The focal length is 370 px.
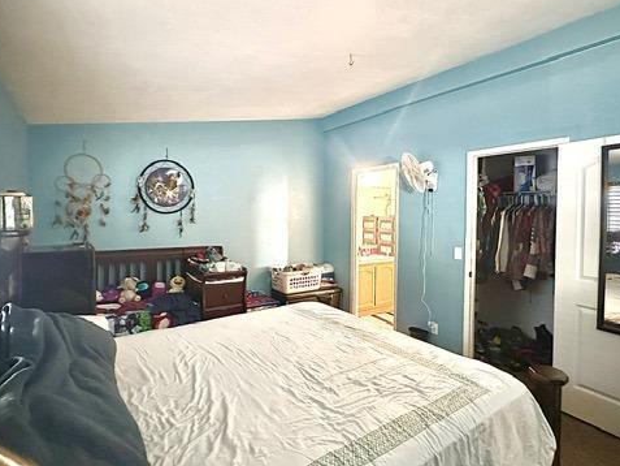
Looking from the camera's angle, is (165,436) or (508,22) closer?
(165,436)

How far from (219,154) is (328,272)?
1.96 metres

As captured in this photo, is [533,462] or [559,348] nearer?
[533,462]

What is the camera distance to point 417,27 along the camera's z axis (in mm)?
2193

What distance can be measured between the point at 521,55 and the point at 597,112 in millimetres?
656

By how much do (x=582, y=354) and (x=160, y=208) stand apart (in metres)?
3.91

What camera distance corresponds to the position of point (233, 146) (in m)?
4.32

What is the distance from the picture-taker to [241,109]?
374 centimetres

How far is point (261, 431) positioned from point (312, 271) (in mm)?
3154

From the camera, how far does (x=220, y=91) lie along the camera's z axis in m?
3.05

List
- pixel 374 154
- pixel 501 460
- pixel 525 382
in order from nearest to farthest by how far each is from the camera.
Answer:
pixel 501 460
pixel 525 382
pixel 374 154

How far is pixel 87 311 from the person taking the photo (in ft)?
8.02

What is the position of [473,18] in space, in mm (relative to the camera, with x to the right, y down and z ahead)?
(962, -1261, 2125)

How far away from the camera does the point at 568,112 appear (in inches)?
96.9

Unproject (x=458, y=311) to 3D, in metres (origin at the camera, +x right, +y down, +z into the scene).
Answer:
(1.29, 0.67, 3.25)

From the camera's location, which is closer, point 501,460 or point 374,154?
point 501,460

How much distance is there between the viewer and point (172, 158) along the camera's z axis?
4051mm

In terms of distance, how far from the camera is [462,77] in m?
3.02

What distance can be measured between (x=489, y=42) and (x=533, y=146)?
797 millimetres

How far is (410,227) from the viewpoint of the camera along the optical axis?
3691 mm

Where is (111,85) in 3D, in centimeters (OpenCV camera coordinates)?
(-143, -106, 264)

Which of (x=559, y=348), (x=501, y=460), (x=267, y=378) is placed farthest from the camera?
(x=559, y=348)

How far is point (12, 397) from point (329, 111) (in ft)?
13.0
